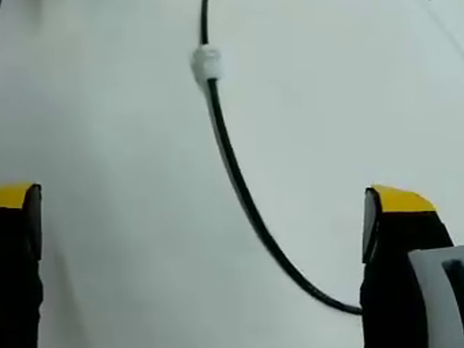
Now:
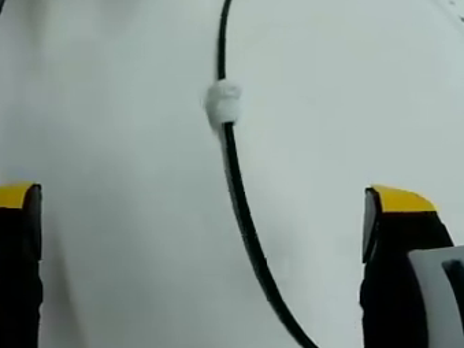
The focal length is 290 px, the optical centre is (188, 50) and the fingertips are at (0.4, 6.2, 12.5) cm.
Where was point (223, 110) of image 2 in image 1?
[207, 69]
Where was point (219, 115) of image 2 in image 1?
[204, 73]
